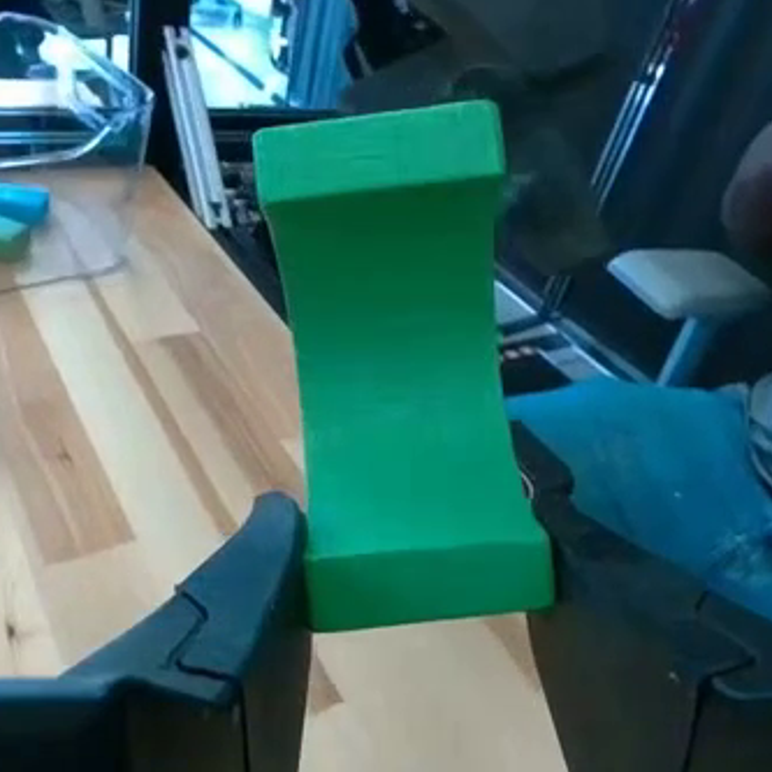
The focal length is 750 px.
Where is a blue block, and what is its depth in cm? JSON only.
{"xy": [15, 200], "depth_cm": 39.7}
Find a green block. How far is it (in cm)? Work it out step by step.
Pixel: (379, 184)
Endpoints: (374, 116), (433, 618)
Span in the image = √((433 − 374)² + (618 − 116)²) = 505 px
Actual span ≈ 6.0 cm
Distance = focal length × actual span / span in the image = 750 × 6.0 / 505 = 8.9 cm
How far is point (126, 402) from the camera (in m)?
0.380
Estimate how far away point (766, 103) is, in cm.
165.7
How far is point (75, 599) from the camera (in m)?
0.288
